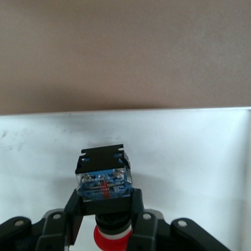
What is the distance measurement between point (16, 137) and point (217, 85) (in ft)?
0.90

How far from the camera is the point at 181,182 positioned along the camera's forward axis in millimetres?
225

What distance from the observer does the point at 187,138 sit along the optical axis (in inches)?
8.22

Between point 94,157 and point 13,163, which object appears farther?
point 13,163

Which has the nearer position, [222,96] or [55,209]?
[55,209]

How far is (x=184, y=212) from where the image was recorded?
0.760 ft

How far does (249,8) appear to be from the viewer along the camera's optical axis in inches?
10.60

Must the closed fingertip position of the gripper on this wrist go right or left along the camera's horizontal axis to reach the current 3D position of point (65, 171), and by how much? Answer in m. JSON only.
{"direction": "left", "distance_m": 0.054}

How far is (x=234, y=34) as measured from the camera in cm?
27.8

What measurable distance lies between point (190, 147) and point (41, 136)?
15.8cm

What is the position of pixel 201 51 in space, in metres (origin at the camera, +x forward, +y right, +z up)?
(0.288, 0.108, 0.105)

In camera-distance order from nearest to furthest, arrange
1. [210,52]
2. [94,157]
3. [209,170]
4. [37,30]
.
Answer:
[94,157]
[209,170]
[210,52]
[37,30]

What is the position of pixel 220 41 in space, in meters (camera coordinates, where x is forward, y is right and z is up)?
(0.282, 0.133, 0.117)

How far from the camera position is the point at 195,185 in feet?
0.74

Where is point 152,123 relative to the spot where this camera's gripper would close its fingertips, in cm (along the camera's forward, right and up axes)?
(3.8, 4.1, 6.3)

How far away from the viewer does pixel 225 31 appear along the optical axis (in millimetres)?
279

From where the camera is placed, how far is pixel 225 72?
0.954ft

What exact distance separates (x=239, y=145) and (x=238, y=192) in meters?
0.05

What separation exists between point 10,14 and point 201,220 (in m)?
0.40

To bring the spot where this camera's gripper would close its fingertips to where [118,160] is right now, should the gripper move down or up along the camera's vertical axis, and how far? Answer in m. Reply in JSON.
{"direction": "up", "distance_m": 0.037}

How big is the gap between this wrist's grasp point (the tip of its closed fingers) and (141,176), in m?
0.07

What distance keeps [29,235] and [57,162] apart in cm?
12.3

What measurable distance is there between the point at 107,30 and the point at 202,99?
0.17 m

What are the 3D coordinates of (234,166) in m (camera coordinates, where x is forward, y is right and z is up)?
(0.214, 0.115, -0.043)

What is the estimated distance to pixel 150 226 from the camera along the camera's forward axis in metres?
0.11

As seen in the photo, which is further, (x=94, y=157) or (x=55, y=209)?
(x=94, y=157)

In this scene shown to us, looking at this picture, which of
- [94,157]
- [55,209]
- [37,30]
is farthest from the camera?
[37,30]
